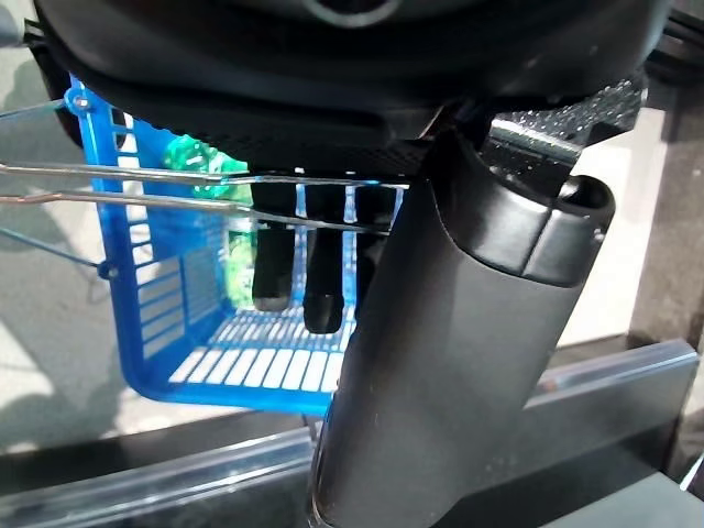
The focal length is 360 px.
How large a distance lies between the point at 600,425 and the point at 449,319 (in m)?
0.794

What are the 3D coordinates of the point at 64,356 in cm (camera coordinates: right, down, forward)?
(-37.1, 12.1, 44.6)

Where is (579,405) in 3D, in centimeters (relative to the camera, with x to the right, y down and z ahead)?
(38.4, 25.5, 62.8)

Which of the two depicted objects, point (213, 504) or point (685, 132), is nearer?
point (213, 504)

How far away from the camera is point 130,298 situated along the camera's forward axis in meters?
0.321

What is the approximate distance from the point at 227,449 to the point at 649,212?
91.0cm

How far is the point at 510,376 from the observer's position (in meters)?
0.069

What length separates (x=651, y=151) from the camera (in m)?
0.716

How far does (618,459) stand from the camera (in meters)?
0.711

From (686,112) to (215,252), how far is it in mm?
894

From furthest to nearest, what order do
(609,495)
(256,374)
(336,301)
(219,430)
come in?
(609,495), (219,430), (256,374), (336,301)

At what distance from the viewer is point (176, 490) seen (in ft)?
1.428

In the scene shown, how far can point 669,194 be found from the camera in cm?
72.7

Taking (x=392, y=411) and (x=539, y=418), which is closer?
(x=392, y=411)

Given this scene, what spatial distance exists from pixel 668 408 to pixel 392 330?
94.5cm

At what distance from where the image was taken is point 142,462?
1.536 feet

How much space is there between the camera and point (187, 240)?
1.290 feet
